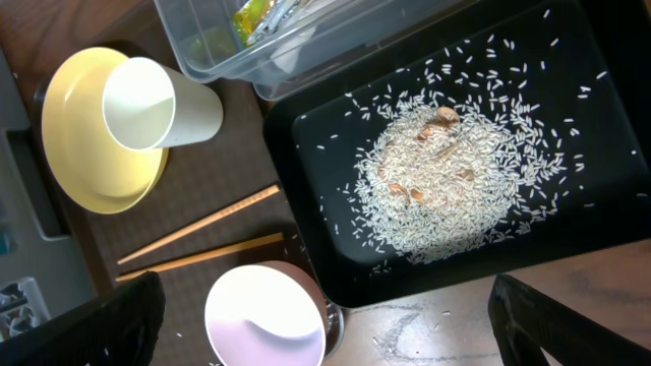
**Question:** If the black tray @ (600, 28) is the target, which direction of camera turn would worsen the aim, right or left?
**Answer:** left

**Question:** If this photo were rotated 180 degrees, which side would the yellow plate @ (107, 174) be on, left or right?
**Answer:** right

